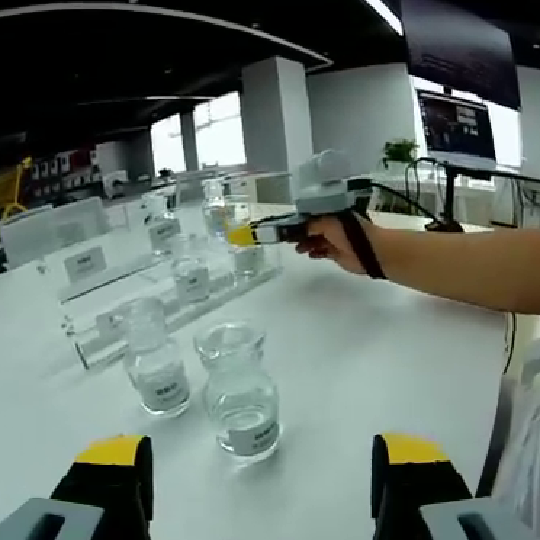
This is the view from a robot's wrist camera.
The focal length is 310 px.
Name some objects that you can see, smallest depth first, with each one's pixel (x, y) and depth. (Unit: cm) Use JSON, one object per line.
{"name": "clear glass bottle", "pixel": [241, 401], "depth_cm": 16.7}
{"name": "clear glass bottle", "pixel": [154, 365], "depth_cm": 20.9}
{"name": "clear glass bottle", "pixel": [189, 267], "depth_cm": 38.6}
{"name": "clear glass bottle", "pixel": [163, 225], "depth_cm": 39.1}
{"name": "clear glass bottle", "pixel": [248, 262], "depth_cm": 45.4}
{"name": "clear glass bottle", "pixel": [214, 206], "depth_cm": 46.0}
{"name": "computer monitor", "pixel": [456, 131], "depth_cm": 79.0}
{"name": "white chair", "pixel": [73, 222], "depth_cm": 99.1}
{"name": "green potted plant", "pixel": [401, 151], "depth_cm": 246.9}

